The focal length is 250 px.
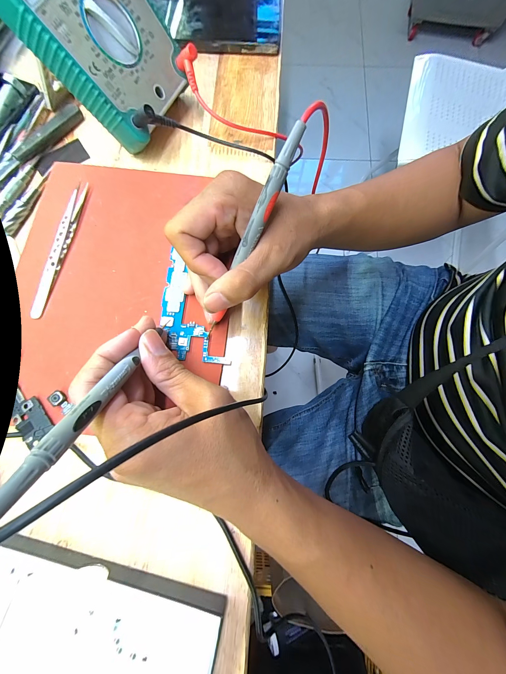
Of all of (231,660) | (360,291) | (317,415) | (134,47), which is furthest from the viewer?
(317,415)

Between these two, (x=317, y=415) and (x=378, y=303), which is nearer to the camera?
(x=378, y=303)

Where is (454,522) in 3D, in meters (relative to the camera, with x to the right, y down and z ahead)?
(0.186, 0.171, 0.227)

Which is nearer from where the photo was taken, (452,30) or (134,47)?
(134,47)

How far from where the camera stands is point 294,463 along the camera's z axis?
0.370 m

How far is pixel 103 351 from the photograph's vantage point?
5.52 inches

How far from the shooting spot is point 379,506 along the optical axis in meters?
0.337

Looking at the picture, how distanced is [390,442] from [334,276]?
0.223 meters

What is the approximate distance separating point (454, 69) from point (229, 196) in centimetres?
100.2

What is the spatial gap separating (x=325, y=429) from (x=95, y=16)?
1.622 feet

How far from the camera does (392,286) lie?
1.145 ft

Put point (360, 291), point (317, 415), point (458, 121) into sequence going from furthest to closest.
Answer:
point (458, 121) → point (317, 415) → point (360, 291)

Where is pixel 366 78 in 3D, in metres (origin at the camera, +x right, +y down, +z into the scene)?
(0.631, -1.436, 1.370)

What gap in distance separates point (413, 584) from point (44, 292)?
349mm

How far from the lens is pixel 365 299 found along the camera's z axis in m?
0.354

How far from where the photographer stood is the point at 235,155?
0.257 metres

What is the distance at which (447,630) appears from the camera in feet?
0.491

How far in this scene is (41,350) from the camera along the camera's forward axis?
0.204m

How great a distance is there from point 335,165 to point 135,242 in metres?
1.282

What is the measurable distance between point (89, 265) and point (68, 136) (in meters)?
0.164

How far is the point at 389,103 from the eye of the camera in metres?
1.353

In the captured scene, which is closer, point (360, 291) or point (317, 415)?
point (360, 291)

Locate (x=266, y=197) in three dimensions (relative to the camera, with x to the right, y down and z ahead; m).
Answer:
(0.008, -0.082, 0.145)
